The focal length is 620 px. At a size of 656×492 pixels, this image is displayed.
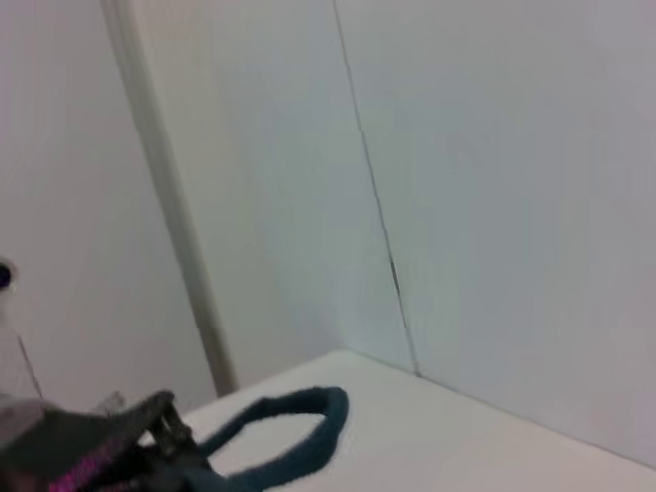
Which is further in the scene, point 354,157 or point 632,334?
point 354,157

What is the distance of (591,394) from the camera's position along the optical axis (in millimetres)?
501

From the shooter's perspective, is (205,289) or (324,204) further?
(205,289)

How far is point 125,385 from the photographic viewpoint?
1181mm

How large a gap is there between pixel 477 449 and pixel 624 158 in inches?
11.46

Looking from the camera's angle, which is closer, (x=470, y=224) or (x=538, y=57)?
(x=538, y=57)

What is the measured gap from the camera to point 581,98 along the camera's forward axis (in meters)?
0.417

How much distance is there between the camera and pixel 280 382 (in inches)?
31.87

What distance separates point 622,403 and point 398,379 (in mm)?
293

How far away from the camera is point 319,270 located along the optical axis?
808 millimetres

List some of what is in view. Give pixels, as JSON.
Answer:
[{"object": "bag handle", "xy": [296, 420]}]

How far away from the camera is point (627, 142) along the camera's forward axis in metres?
0.400

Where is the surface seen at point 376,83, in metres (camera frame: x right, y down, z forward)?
(0.039, -0.155, 0.586)

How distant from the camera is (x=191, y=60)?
922 millimetres

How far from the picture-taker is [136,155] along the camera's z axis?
3.783ft

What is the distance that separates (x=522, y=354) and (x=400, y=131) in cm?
23.1

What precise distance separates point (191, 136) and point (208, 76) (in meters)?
0.155

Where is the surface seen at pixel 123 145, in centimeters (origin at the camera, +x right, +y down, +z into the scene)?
(-38.8, -19.0, 114.7)
